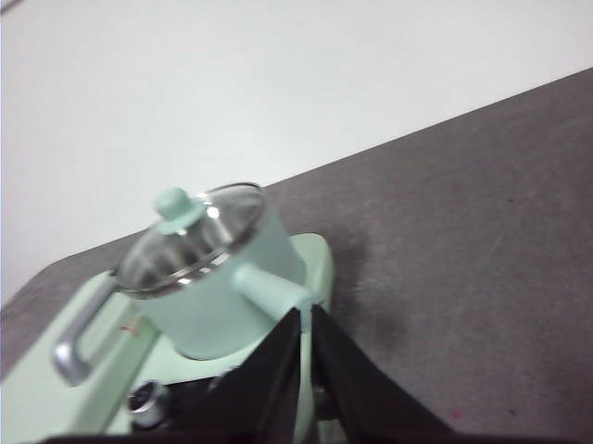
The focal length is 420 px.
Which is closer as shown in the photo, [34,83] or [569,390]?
[569,390]

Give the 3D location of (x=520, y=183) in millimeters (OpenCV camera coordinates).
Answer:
(248, -43, 481)

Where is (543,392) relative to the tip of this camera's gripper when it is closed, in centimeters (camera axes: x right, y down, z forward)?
(16.1, 8.7, 16.0)

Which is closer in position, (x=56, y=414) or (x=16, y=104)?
(x=56, y=414)

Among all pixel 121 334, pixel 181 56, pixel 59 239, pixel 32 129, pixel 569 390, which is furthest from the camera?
pixel 59 239

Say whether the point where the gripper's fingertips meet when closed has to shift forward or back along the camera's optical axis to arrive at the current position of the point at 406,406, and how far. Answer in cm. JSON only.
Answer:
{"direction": "back", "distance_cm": 5.1}

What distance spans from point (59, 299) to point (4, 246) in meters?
0.360

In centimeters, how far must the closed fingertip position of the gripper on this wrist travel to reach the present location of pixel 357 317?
30.6

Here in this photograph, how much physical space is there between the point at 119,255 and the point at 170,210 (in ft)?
1.839

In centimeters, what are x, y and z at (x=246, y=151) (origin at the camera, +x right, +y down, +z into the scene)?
(-11.0, -13.4, 80.3)

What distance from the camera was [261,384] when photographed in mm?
79

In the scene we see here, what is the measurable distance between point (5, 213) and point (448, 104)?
987 millimetres

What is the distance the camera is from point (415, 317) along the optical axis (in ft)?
1.266

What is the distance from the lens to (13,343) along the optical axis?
0.723 meters

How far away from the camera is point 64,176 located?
891mm

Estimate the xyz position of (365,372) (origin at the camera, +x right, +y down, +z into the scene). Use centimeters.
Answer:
(1.2, 3.0, 8.3)

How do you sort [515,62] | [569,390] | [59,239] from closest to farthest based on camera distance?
[569,390], [515,62], [59,239]

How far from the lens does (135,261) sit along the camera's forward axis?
0.402m

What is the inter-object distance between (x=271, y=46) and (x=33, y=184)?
613 mm

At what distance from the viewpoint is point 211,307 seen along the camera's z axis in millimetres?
343

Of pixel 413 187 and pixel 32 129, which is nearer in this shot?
pixel 413 187

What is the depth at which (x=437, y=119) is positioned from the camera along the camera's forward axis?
715 mm

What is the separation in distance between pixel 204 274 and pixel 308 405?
0.127 metres

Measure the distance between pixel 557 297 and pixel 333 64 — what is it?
50.6cm

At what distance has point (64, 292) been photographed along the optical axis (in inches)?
32.39

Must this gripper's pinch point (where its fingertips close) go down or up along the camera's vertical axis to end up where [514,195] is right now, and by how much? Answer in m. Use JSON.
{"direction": "up", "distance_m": 0.058}

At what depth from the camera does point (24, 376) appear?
42.6cm
